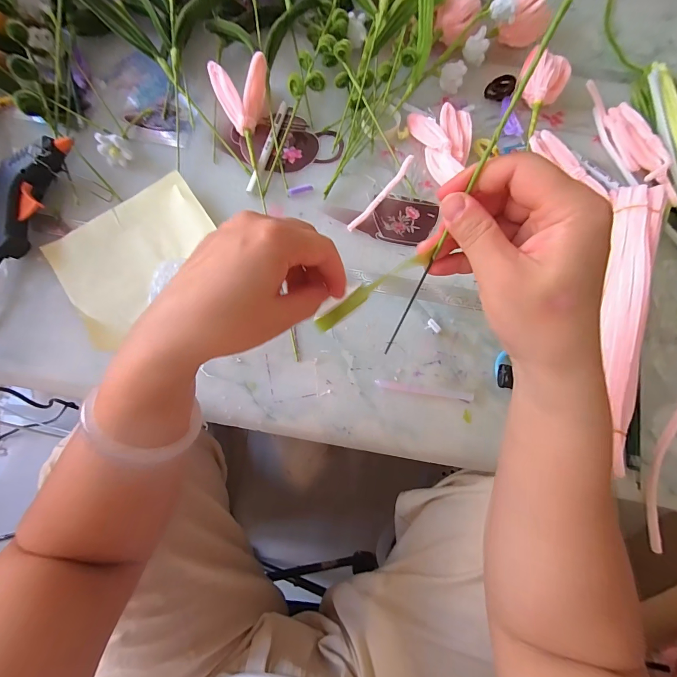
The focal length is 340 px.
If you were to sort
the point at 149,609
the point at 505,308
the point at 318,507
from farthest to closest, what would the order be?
the point at 318,507, the point at 149,609, the point at 505,308

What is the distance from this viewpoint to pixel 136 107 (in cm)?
42.8

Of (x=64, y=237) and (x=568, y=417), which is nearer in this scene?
(x=568, y=417)

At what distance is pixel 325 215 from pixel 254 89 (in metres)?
0.17

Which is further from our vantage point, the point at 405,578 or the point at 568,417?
the point at 405,578

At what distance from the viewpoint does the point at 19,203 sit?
0.36 meters

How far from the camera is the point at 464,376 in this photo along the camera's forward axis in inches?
13.78

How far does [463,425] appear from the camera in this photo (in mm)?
337

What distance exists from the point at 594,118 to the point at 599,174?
95 mm

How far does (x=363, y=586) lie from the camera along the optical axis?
1.347 ft

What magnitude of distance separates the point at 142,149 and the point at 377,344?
36.4cm

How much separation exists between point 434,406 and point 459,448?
0.04 meters

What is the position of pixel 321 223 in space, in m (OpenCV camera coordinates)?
(-0.020, -0.134, 0.400)

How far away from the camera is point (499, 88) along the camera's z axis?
0.44m

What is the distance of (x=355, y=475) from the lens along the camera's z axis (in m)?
0.71

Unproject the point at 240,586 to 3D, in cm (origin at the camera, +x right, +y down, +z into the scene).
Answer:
(-11.4, 29.0, 40.1)

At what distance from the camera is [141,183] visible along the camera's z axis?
398 millimetres

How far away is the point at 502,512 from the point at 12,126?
2.228 feet

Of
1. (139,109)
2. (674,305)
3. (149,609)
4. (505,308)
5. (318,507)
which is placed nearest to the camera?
(505,308)

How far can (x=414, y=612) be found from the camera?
1.154 feet

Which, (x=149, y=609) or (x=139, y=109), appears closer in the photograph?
(x=149, y=609)

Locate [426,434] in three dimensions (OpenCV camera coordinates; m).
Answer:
(0.087, 0.095, 0.338)

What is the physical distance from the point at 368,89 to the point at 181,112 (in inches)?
9.15
